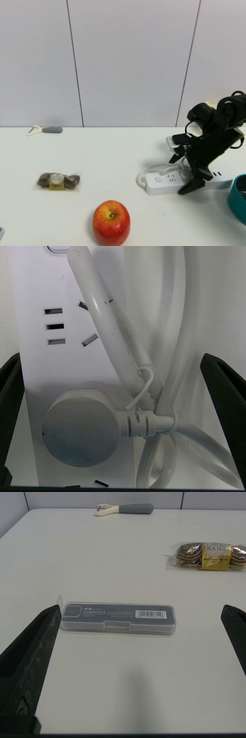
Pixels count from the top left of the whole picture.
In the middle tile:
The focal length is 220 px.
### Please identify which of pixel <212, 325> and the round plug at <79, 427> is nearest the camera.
round plug at <79, 427>

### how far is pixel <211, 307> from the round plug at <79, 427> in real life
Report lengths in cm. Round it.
11

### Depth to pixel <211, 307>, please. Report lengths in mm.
144

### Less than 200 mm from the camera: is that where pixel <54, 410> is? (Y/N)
Y.

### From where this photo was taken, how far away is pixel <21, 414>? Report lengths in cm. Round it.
13

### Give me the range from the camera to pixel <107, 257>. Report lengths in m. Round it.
0.09

